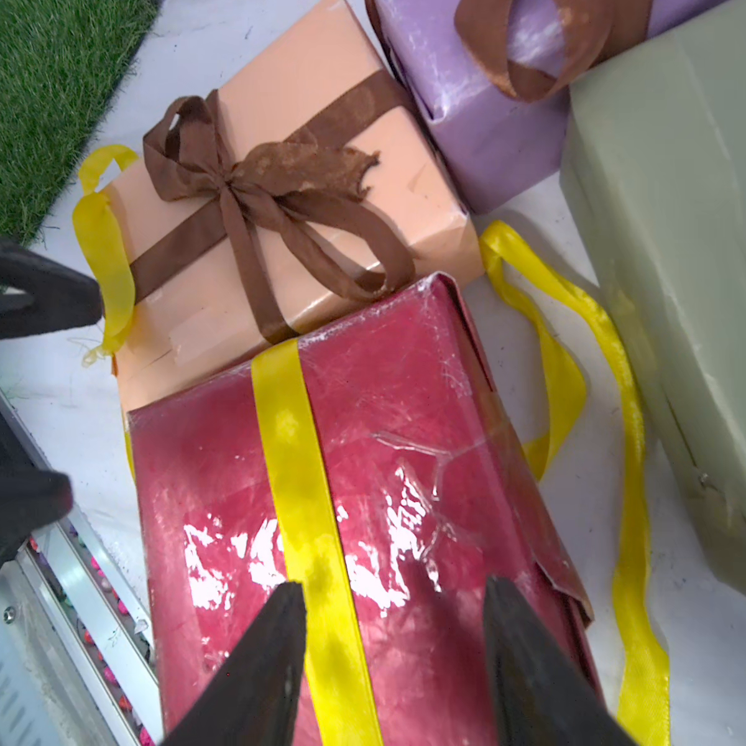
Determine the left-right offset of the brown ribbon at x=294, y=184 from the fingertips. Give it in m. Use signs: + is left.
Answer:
+0.04
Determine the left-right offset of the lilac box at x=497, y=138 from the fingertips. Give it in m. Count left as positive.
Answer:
-0.04
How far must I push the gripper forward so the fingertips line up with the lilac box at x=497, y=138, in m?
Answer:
0.12
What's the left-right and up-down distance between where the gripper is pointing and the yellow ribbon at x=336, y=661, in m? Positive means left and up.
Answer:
[+0.02, -0.04]
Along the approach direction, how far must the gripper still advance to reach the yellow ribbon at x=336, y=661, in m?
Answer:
0.01
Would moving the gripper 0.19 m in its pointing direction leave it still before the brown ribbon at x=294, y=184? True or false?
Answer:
False.
